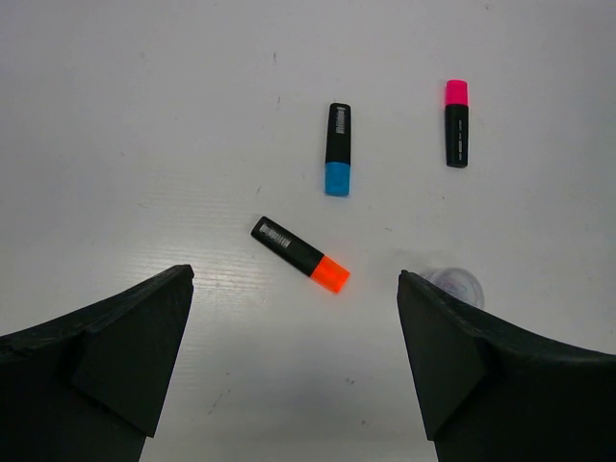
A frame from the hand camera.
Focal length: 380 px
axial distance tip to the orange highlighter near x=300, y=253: 14 cm
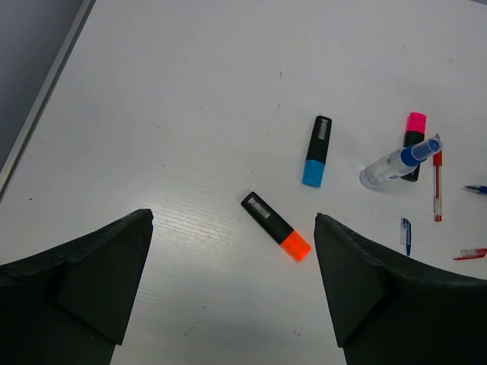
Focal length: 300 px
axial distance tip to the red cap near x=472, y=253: 11 cm
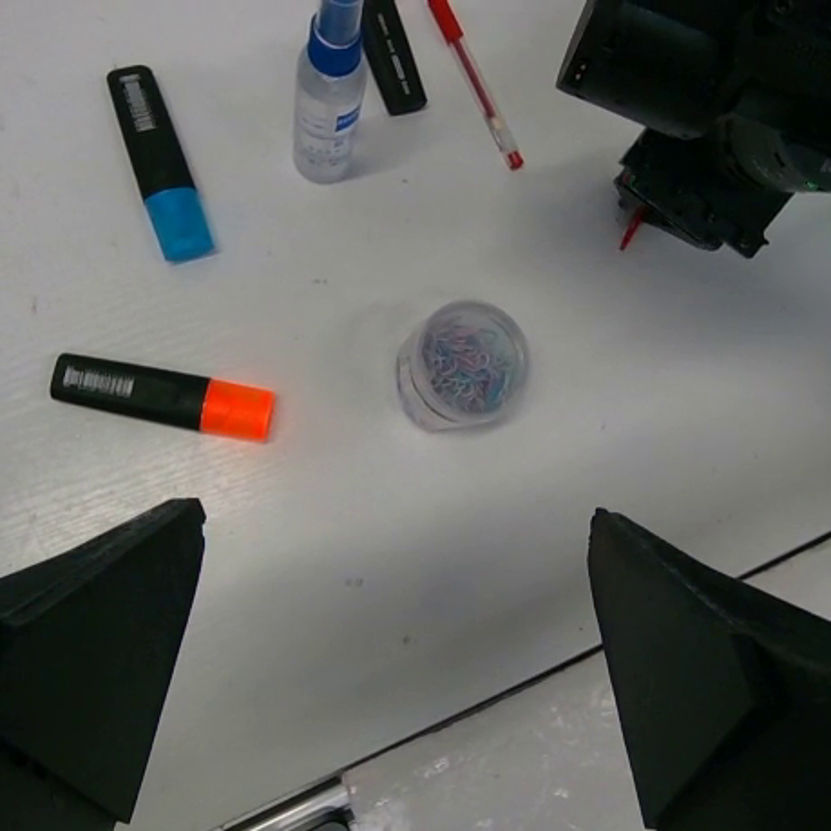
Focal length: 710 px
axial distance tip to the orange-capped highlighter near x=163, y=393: 15 cm
